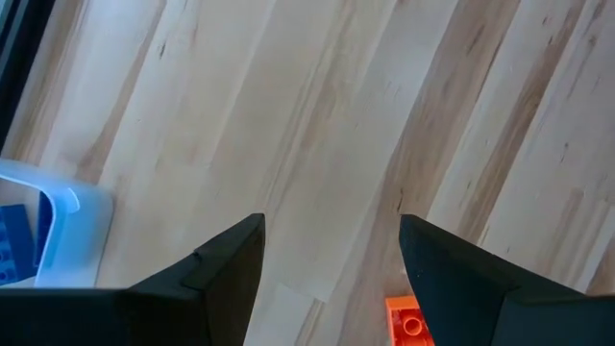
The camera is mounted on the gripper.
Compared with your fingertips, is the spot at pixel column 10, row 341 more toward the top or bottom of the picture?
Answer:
bottom
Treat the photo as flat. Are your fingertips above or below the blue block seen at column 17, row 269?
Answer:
above
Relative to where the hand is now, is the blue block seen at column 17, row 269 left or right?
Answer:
left
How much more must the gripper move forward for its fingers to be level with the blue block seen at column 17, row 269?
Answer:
4.7 inches
